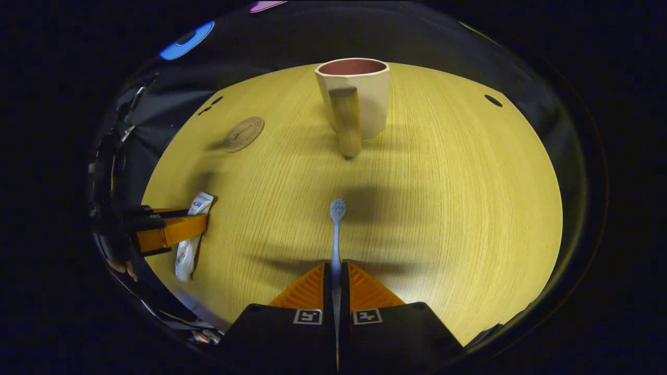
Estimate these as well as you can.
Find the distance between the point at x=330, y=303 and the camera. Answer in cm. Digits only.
7.6
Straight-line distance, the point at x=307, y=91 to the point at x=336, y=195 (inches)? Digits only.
10.4
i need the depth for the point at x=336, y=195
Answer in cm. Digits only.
17.0
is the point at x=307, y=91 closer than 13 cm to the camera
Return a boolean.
false
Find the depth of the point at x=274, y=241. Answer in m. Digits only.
0.161
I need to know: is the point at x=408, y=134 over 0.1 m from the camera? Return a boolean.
true
